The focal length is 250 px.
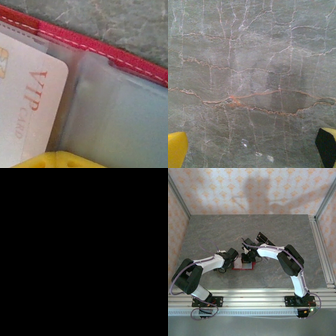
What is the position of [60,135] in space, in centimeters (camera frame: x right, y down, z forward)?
(-0.9, 1.9, 9.0)

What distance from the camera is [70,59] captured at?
7.9 cm

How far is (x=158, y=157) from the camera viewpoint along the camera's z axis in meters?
0.077

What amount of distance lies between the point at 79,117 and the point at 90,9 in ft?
0.117

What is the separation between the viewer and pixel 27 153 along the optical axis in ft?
0.321

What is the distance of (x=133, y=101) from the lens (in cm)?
7.5

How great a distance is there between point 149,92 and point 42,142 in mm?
44

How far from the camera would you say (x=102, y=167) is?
3.10 inches

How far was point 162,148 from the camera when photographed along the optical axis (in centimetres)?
7.6

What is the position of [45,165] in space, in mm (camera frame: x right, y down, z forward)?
(-12, 26, 80)

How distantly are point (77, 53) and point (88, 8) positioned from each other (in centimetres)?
1.4

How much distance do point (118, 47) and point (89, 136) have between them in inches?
1.23

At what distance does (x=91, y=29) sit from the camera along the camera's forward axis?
0.078 metres

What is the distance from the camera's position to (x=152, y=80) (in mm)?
73

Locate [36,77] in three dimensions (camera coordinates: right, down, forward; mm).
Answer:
(-16, -2, 84)

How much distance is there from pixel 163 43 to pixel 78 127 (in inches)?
1.53

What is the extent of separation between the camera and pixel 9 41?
83mm
